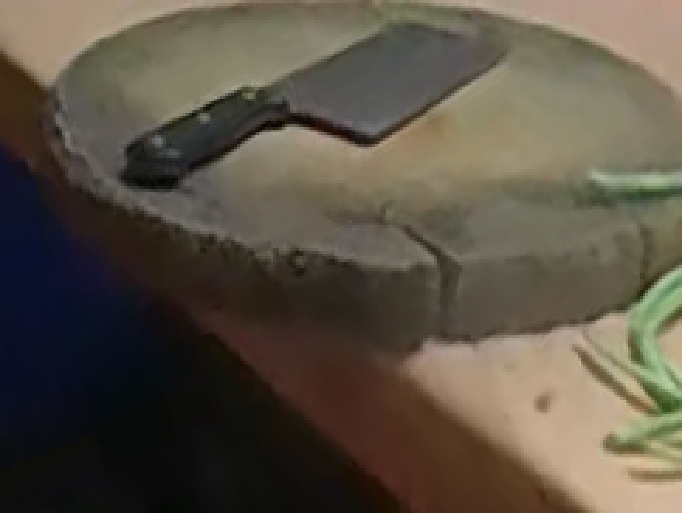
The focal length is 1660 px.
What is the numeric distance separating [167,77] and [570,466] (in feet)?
1.071

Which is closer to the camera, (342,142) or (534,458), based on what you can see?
(534,458)

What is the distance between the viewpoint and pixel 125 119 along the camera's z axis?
35.58 inches

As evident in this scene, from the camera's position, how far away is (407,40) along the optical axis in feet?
3.345

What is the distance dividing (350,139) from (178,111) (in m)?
0.094

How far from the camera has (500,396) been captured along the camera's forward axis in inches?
29.81

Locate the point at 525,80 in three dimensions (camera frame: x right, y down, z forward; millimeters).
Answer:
(106, -101, 967)

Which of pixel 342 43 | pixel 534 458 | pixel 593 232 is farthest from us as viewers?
pixel 342 43

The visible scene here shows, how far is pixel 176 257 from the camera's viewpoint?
85.3 cm

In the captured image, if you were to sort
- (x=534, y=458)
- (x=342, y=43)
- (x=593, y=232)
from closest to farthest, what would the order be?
(x=534, y=458)
(x=593, y=232)
(x=342, y=43)

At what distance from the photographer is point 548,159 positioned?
36.41 inches

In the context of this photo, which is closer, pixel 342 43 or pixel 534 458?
pixel 534 458

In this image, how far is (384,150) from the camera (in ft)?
2.989

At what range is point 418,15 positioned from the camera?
106.4 cm

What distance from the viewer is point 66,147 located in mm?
893

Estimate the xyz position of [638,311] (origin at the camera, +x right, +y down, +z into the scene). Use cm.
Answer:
(14.5, 2.7, 81.3)

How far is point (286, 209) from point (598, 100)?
0.188 meters

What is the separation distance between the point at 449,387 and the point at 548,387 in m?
0.048

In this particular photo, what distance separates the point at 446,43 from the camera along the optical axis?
3.418ft

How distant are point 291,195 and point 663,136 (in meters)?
0.212

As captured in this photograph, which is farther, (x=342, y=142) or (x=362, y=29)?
(x=362, y=29)

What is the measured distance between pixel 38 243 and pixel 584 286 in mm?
613

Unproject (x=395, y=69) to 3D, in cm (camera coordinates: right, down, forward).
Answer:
(3.2, -10.9, 97.7)
